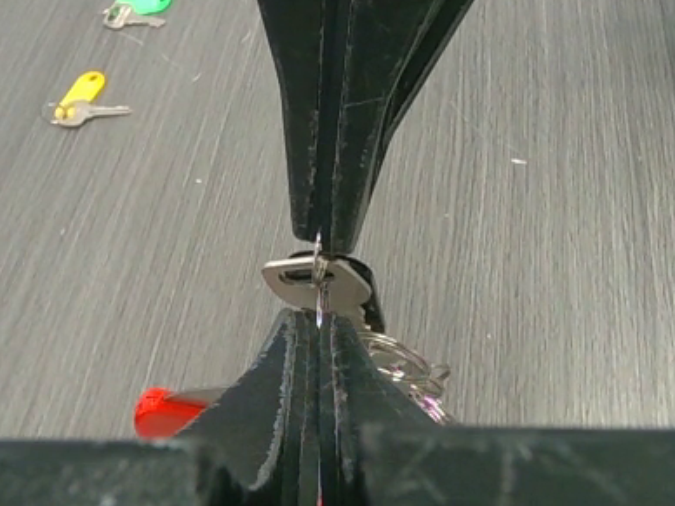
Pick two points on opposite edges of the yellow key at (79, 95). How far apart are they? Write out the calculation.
Physical size ~ 4.8 cm
Edges: (56, 119), (102, 73)
Apparent size = sqrt((102 - 56)**2 + (119 - 73)**2) = 65 px
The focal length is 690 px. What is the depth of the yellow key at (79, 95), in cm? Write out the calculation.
Distance from the camera = focal length * physical size / apparent size = 690 * 4.8 / 65 = 51.0 cm
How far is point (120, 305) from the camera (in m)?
0.39
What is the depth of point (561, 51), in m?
0.43
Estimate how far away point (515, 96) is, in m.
0.41
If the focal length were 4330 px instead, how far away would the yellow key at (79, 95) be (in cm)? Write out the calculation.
Distance from the camera = focal length * physical size / apparent size = 4330 * 4.8 / 65 = 319.8 cm
